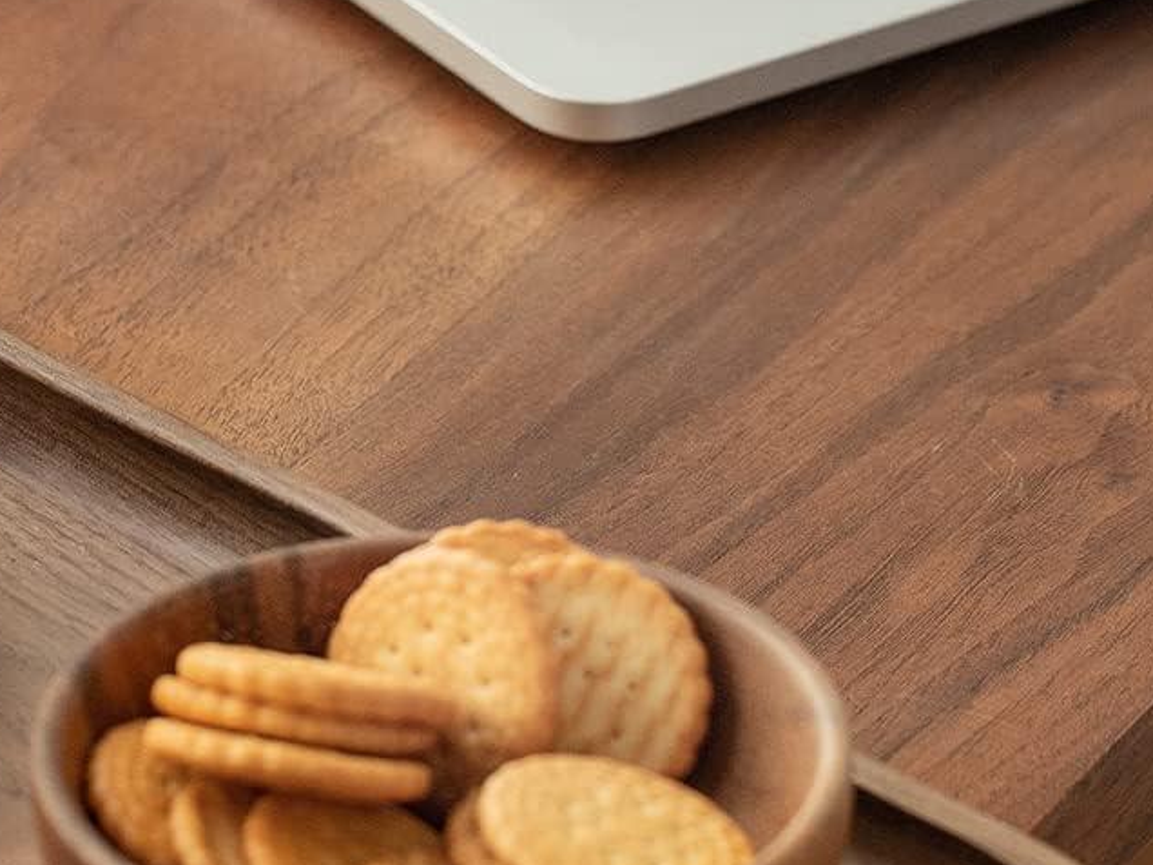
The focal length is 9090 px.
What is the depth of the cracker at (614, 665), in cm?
114.1
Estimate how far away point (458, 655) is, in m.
1.13
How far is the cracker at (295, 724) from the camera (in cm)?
111.2
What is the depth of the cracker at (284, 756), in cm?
110.8
